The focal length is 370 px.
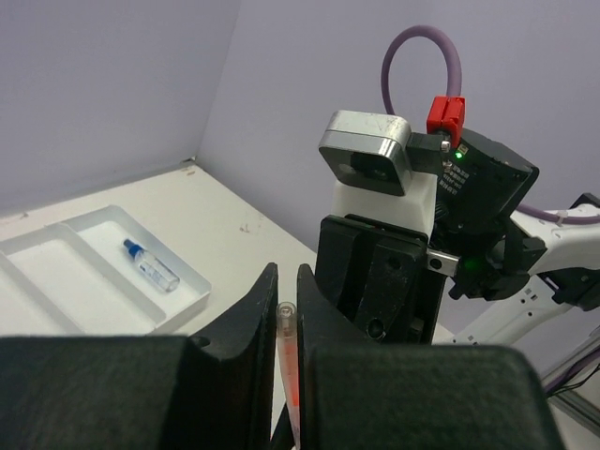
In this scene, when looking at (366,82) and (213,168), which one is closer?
(366,82)

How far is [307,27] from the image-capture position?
79.7 centimetres

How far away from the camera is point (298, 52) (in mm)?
824

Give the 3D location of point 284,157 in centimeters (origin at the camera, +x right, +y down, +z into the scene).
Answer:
(-5.4, -17.8, 93.0)

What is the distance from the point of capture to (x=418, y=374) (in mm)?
31

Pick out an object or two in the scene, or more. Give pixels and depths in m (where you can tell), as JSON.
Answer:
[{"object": "tray", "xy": [56, 272], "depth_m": 0.577}, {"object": "bottle", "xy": [151, 265], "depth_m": 0.644}, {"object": "pen", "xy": [288, 348]}]

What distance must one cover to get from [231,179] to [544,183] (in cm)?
74.9

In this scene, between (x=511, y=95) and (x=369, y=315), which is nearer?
(x=369, y=315)

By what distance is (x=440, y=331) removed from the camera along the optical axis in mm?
864

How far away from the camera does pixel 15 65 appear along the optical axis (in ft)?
1.733

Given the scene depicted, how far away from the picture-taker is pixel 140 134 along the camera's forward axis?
818 mm

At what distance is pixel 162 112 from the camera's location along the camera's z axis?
0.838m

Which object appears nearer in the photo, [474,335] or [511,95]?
[474,335]

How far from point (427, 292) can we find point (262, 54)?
820mm

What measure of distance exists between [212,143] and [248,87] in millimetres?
199

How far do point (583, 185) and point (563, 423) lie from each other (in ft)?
1.743

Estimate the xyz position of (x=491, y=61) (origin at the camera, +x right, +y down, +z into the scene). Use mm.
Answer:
(341, -305, 663)

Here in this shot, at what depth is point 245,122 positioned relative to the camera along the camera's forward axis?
0.950m
